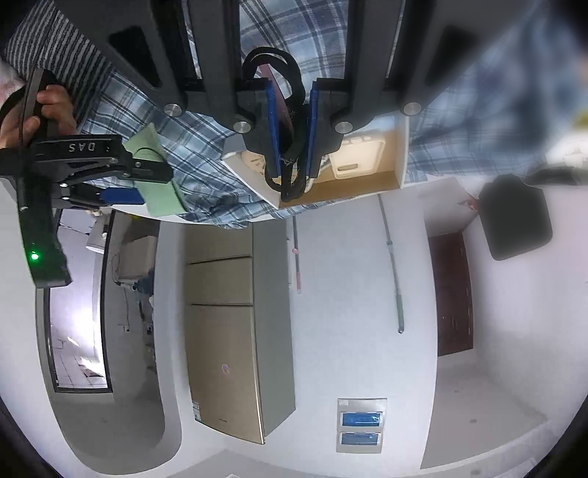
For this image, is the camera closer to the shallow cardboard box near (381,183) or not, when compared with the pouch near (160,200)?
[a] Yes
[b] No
b
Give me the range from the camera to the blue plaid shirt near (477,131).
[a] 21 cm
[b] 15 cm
a
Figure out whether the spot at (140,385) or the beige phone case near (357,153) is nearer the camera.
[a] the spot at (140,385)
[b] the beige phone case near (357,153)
b
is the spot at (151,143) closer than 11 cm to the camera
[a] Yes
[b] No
b
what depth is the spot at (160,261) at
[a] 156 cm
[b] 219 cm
a
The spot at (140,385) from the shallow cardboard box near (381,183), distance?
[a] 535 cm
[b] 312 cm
b
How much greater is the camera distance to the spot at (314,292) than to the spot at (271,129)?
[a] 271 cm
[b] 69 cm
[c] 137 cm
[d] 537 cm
c
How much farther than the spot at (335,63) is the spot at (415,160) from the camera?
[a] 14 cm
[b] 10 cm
a
